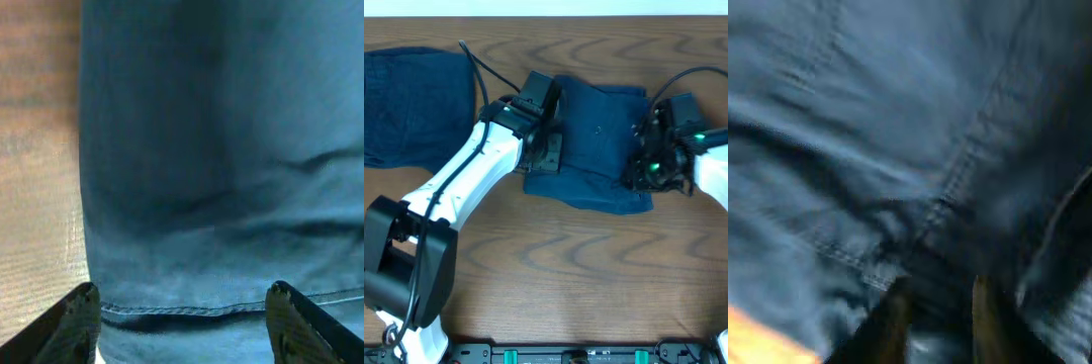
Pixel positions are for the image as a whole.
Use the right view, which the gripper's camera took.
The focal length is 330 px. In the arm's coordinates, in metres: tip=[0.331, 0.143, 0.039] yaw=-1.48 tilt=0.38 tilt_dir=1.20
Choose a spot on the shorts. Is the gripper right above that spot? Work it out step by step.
Shorts: pixel (874, 120)
Going straight down, the gripper lands at: (980, 235)
Gap right in the picture ≈ -0.050 m
Gap up in the picture ≈ 0.046 m
Picture right, in the arm's axes = (cos(yaw), sin(yaw)) = (cos(-1.48), sin(-1.48)) = (0.091, -0.996)
Picture up, in the arm's axes = (-sin(yaw), cos(yaw)) = (0.996, 0.091)
Move = gap right * picture right + gap up * picture up = -0.050 * (0.091, -0.996) + 0.046 * (0.996, 0.091) = (0.041, 0.054) m
New position = tip + move = (0.331, 0.143) + (0.041, 0.054) = (0.372, 0.197) m
Length of the move = sqrt(0.041^2 + 0.054^2) = 0.068 m
Lined up (within 0.02 m)? 0.068 >= 0.02, so no
